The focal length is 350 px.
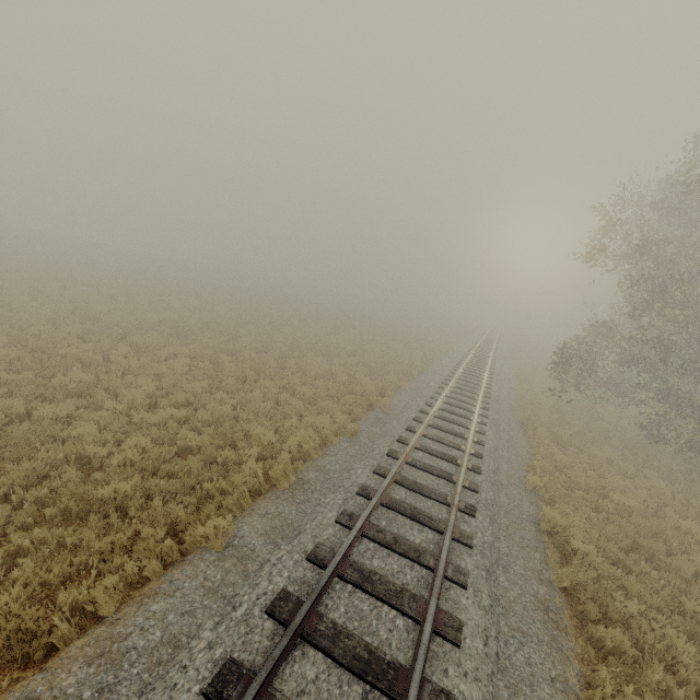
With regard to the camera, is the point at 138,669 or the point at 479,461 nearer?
the point at 138,669

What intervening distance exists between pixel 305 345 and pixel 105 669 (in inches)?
701

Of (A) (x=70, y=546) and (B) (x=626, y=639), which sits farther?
(B) (x=626, y=639)

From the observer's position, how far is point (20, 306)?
1603cm

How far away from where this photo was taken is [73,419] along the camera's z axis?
8.66 metres

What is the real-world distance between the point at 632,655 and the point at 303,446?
7.43m

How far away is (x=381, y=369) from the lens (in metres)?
20.0

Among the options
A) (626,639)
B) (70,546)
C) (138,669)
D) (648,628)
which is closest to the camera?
(138,669)

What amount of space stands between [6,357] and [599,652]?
644 inches

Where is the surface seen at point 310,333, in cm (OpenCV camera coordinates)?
(-296, -126, 2597)

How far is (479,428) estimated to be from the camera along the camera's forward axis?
13.1 metres

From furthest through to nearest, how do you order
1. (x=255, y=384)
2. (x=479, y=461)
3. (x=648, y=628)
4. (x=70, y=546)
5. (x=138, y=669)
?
(x=255, y=384), (x=479, y=461), (x=648, y=628), (x=70, y=546), (x=138, y=669)

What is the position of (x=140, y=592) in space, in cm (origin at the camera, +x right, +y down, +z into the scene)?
(-300, 347, 501)

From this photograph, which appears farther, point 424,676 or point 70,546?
point 70,546

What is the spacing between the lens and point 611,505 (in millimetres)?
10414

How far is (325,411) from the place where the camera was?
12.4m

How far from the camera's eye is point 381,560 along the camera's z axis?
19.7ft

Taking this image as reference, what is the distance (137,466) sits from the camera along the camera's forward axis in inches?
281

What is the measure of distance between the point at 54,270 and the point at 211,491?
27.9m

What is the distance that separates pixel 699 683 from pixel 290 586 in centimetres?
668
